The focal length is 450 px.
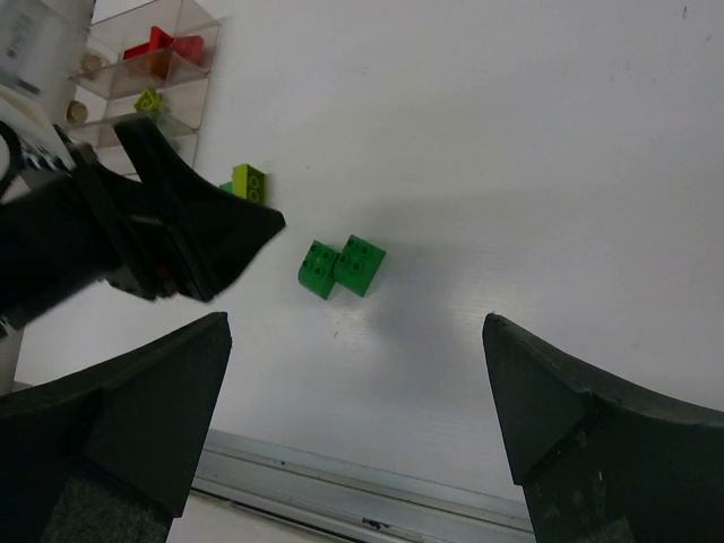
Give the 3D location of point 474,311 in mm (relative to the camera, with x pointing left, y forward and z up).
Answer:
(-82, 357, -35)

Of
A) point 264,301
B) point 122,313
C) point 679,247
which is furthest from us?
point 122,313

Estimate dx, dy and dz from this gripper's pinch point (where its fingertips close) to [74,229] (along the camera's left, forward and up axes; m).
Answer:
(0.142, 0.070, 0.039)

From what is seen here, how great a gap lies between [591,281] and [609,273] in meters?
0.01

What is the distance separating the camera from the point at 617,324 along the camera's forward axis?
0.31m

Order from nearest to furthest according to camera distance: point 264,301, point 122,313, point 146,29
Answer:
point 264,301 → point 122,313 → point 146,29

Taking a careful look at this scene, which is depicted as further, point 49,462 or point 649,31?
point 649,31

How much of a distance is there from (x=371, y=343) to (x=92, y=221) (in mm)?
240

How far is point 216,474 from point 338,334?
204 mm

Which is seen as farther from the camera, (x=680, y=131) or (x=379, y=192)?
(x=379, y=192)

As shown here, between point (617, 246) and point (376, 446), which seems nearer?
point (617, 246)

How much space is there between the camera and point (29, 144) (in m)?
0.21

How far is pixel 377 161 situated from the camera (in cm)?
42.8

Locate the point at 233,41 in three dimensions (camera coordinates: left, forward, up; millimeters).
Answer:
(178, 565, 291)

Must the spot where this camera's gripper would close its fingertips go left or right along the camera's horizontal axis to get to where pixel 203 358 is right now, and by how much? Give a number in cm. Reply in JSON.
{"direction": "left", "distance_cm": 4.3}

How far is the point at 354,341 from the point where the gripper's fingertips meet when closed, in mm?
258

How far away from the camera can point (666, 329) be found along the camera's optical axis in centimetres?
29.5

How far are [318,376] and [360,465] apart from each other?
8.6 centimetres

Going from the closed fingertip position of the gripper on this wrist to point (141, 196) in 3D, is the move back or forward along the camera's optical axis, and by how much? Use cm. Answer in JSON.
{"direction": "forward", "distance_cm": 7.8}

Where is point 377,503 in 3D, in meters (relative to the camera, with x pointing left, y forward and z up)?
(-0.004, 0.373, -0.199)

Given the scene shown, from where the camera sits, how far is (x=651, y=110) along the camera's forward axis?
1.065 ft

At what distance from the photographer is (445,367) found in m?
0.36

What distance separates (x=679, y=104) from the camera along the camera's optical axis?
12.48 inches

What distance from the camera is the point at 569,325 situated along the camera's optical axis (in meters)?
0.32

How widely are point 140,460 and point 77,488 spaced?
2.0cm

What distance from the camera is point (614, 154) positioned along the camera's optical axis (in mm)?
330

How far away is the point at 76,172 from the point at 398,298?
25.5 centimetres
